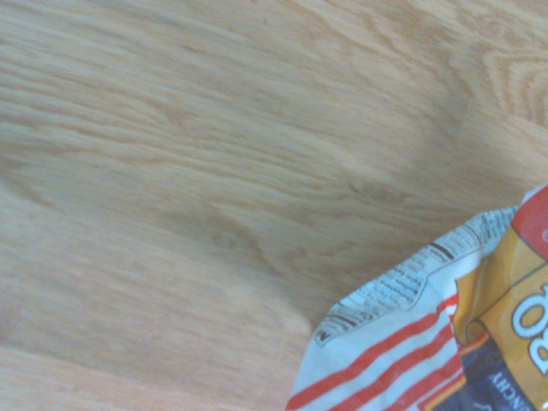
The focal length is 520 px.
Pick the farther one: the surface at (361,192) or the surface at (27,257).
Answer: the surface at (361,192)
For the log: distance between the surface at (45,243) and the surface at (361,192) in centimetres?
Answer: roughly 12.5 cm
Please report the distance between the lens and the surface at (301,146). Use centimetres.
Answer: roughly 21.3 cm
Camera distance of the surface at (196,286) in centimetres?
Answer: roughly 20.0 cm
